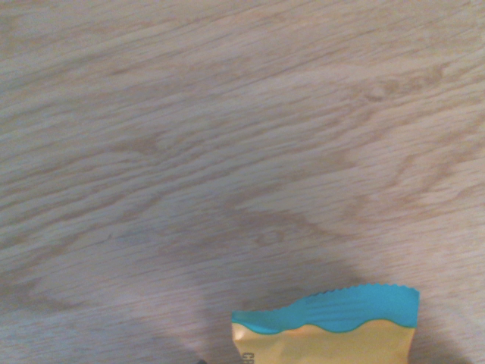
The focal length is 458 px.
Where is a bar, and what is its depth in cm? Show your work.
Location: (326, 330)
Opposite edges: (232, 323), (416, 323)
Size in the image = 416 - 232 = 184 px
True size ≈ 5.3 cm
Distance from the camera = focal length × true size / size in the image = 458 × 5.3 / 184 = 13.2 cm
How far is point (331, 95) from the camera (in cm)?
15.3
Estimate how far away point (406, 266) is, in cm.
14.8
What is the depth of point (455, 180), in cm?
15.0
